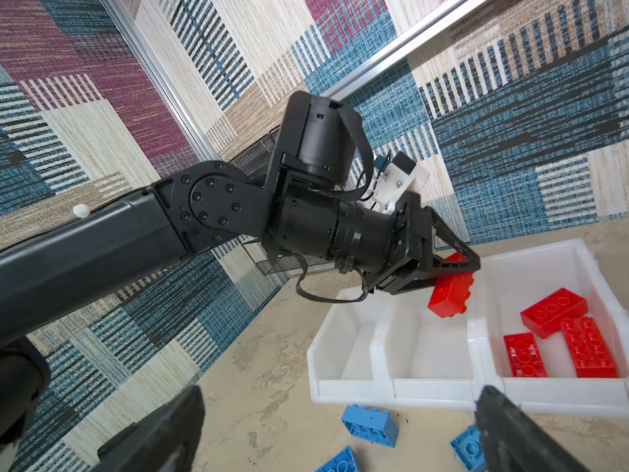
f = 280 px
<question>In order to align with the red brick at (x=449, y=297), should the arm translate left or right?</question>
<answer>Right, I think.</answer>
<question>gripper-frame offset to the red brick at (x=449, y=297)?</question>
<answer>It's 11.0 cm to the right, 8.0 cm down and 16.3 cm forward.</answer>
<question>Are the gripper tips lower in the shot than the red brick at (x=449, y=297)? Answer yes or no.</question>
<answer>Yes.</answer>
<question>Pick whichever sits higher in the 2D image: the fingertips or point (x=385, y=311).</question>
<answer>In the 2D image, point (x=385, y=311) appears higher than the fingertips.</answer>
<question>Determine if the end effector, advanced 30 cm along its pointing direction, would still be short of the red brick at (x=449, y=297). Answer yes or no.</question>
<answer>No</answer>
